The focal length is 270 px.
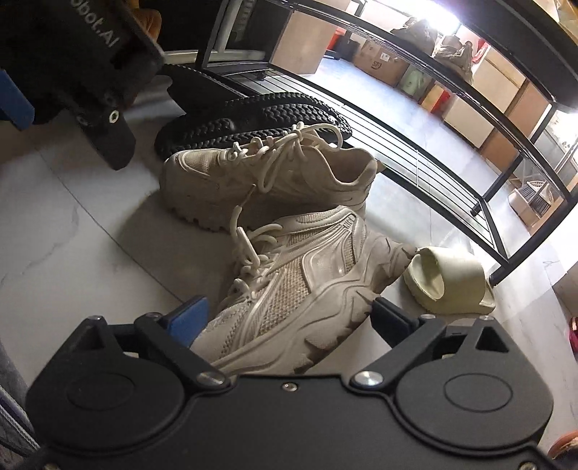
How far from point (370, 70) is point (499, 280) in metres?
2.562

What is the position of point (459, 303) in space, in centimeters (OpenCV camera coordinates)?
(23.9, 8.9, 31.8)

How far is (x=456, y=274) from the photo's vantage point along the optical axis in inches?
12.35

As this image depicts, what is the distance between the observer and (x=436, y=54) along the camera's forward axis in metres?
0.303

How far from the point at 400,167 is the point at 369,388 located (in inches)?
25.28

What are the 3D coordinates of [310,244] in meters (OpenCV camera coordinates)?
(0.015, 0.003, 0.198)

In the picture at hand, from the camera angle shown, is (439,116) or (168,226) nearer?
(168,226)

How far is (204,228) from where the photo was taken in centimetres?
27.4

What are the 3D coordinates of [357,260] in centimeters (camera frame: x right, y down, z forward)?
(5.1, 1.5, 19.9)

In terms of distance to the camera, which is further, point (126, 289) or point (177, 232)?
point (177, 232)

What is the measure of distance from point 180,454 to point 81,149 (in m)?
0.395

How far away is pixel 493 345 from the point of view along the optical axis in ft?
0.220

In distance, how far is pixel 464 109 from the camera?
198.3 centimetres

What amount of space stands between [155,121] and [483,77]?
110.08 inches

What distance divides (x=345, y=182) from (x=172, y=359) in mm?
246

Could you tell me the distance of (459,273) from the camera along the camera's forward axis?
313 mm

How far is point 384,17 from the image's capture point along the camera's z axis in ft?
6.694

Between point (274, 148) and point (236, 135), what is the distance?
4.33 inches

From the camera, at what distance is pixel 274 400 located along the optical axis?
0.051m

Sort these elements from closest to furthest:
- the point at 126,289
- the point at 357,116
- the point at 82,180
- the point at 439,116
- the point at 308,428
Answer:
the point at 308,428 → the point at 126,289 → the point at 82,180 → the point at 357,116 → the point at 439,116

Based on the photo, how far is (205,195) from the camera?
25.5 cm

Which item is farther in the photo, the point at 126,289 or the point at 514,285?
the point at 514,285

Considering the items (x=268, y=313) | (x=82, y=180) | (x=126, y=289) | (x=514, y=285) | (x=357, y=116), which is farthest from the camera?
(x=357, y=116)
